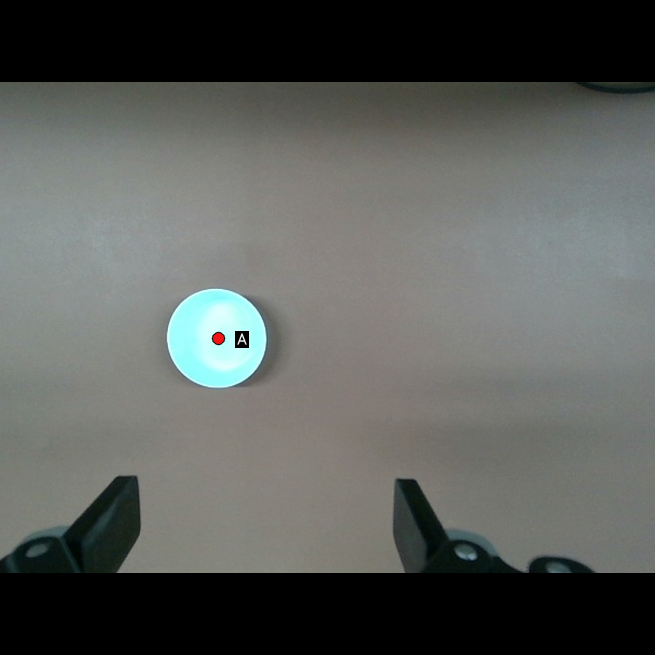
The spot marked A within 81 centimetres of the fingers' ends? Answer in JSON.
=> {"answer": true}
